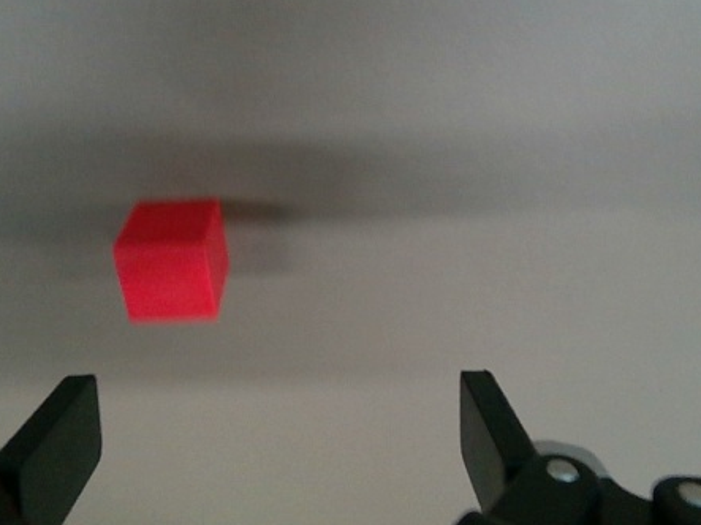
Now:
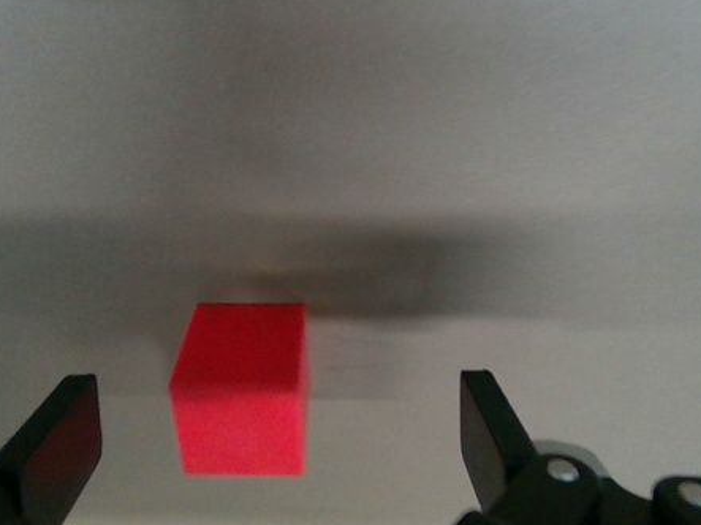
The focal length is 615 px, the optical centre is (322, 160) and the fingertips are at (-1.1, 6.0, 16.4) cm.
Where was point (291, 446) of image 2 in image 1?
[208, 296]
